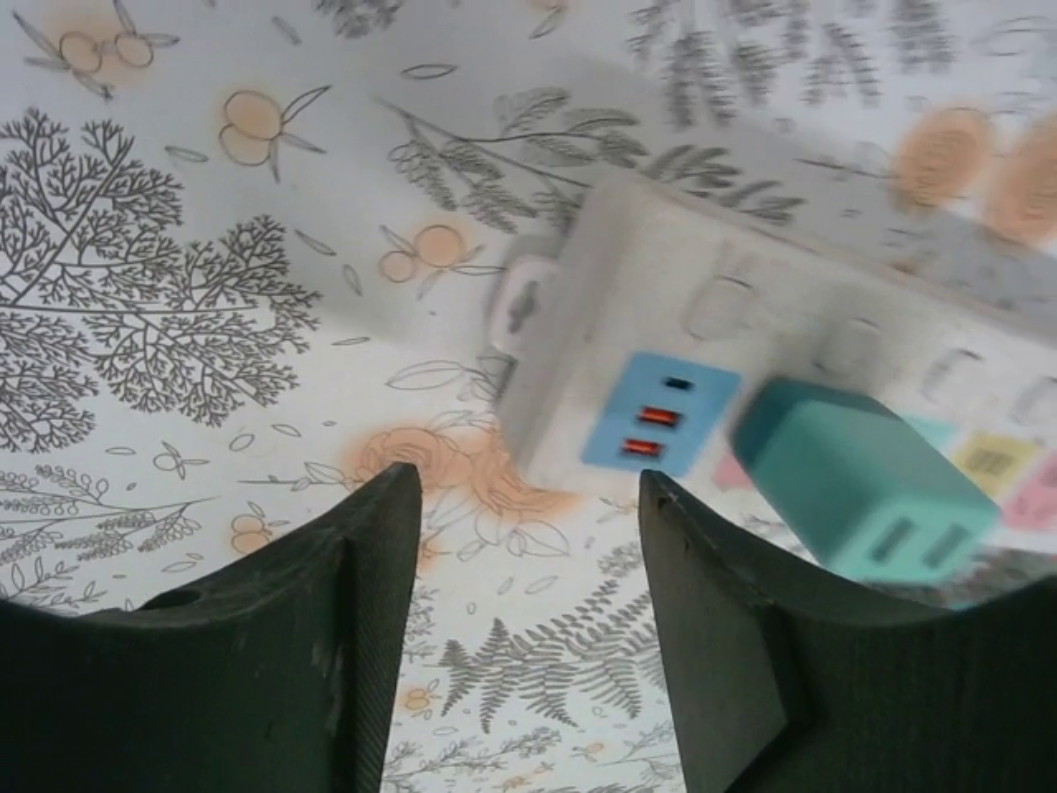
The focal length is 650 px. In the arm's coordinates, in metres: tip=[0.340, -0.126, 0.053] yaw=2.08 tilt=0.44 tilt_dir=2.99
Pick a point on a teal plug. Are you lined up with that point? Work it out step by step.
Teal plug: at (876, 503)
Spot straight below the gripper: (502, 424)
Gap right in the image ≈ 0.065 m
Gap up in the image ≈ 0.005 m, after correcting for the viewing angle (in raw pixels, the point is below the landing spot)
Image right, in the arm's axes = (cos(yaw), sin(yaw)) = (cos(2.08), sin(2.08)) = (-0.487, 0.873)
Image up, in the arm's axes = (-sin(yaw), cos(yaw)) = (-0.873, -0.487)
Move = gap right × image right + gap up × image up = 0.065 × (-0.487, 0.873) + 0.005 × (-0.873, -0.487) = (-0.036, 0.054) m
New position = tip + move = (0.340, -0.126) + (-0.036, 0.054) = (0.304, -0.072) m
Length of the move = √((-0.036)² + 0.054²) = 0.065 m
Lined up (within 0.02 m)? 0.065 ≥ 0.02, so no
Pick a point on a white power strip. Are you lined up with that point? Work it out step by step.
White power strip: at (669, 273)
Spot straight below the gripper: (502, 424)
Gap right in the image ≈ 0.034 m
Gap up in the image ≈ 0.043 m
Image right, in the arm's axes = (cos(yaw), sin(yaw)) = (cos(2.08), sin(2.08)) = (-0.487, 0.873)
Image up, in the arm's axes = (-sin(yaw), cos(yaw)) = (-0.873, -0.487)
Move = gap right × image right + gap up × image up = 0.034 × (-0.487, 0.873) + 0.043 × (-0.873, -0.487) = (-0.054, 0.009) m
New position = tip + move = (0.340, -0.126) + (-0.054, 0.009) = (0.286, -0.117) m
Length of the move = √((-0.054)² + 0.009²) = 0.055 m
Lined up (within 0.02 m)? 0.055 ≥ 0.02, so no
